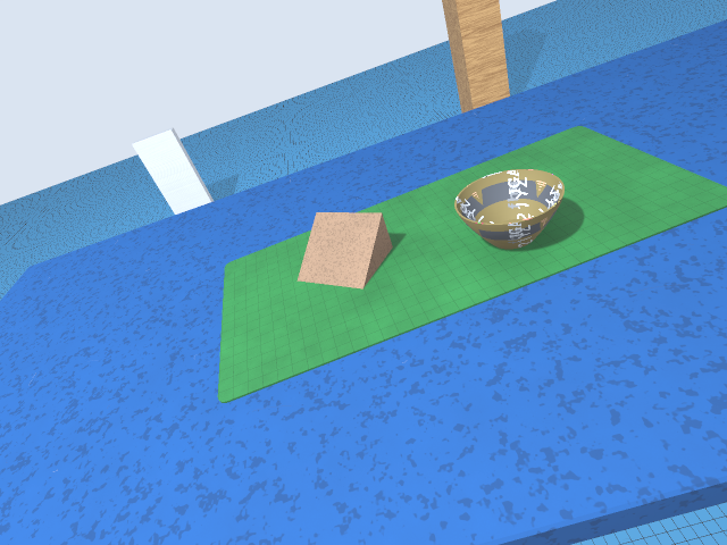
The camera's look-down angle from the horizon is 35 degrees.
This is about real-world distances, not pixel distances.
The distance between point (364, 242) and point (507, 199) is 0.154 meters.
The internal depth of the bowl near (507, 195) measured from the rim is 0.043 meters.
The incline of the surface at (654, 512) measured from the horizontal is 90 degrees.
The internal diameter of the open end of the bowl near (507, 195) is 0.095 meters.
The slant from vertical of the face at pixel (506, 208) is 34 degrees.
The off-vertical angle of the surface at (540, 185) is 26 degrees.
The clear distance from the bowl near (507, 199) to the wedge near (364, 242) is 0.077 meters.
